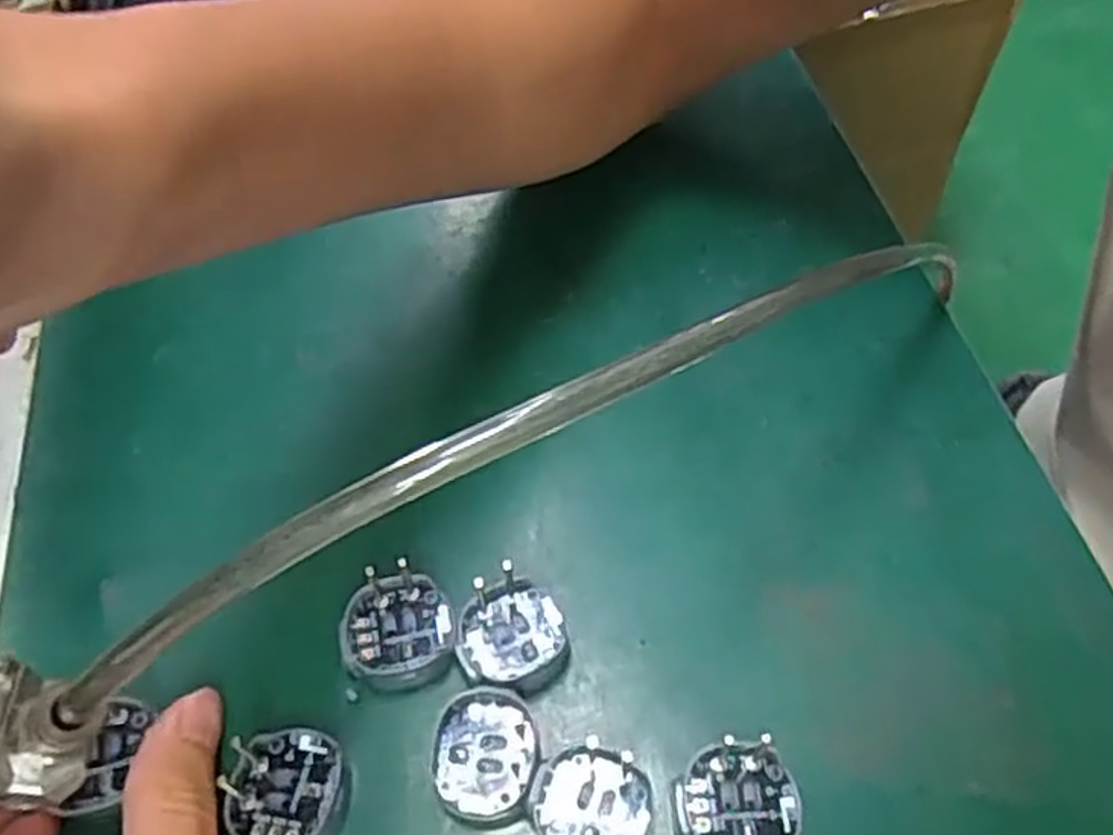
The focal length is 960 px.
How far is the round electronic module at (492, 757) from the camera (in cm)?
22.9
